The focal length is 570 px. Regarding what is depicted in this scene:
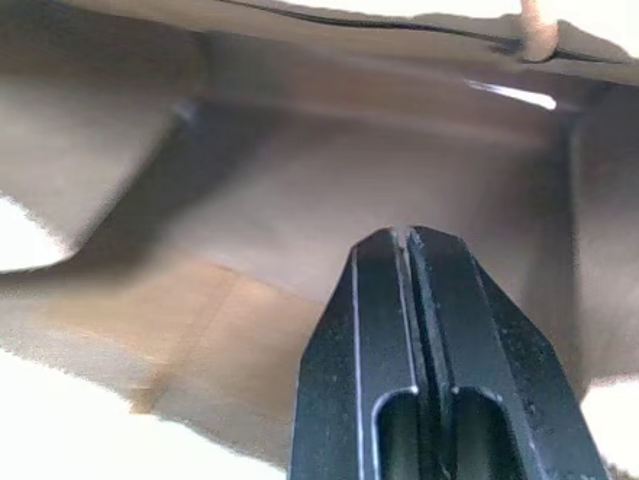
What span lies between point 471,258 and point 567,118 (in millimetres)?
85

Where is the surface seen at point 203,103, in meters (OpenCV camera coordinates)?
(-0.034, -0.041, 0.170)

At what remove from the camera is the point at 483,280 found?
0.08m

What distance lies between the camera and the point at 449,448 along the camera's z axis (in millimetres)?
62

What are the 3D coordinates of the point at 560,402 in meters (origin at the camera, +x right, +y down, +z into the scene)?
(0.026, 0.018, 0.061)

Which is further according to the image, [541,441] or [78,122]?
[78,122]

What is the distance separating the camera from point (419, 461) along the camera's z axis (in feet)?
0.21

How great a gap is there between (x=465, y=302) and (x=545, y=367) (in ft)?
0.04

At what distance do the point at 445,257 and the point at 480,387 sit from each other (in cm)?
2.3

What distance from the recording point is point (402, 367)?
0.06 metres

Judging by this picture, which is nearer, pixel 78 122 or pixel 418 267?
pixel 418 267

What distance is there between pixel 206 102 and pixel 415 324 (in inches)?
4.78

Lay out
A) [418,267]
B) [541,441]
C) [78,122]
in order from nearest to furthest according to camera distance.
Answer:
[541,441] → [418,267] → [78,122]

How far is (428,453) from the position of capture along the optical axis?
0.06 m

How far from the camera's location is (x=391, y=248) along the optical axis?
84 millimetres

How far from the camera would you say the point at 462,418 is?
0.201 feet

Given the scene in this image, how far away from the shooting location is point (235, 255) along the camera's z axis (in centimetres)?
16.2

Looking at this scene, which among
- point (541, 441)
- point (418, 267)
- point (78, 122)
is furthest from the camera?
point (78, 122)

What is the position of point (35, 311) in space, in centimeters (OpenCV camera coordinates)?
(-6.3, 1.6, 12.9)

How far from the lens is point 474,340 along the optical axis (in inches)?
2.62
